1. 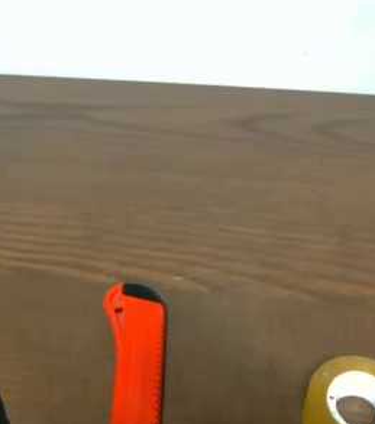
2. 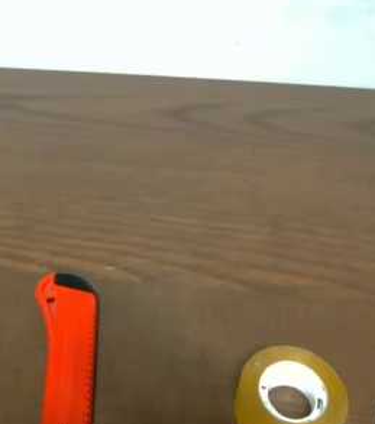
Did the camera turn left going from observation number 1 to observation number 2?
No

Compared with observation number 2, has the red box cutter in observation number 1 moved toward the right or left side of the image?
Right

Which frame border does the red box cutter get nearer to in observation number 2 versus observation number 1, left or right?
Left

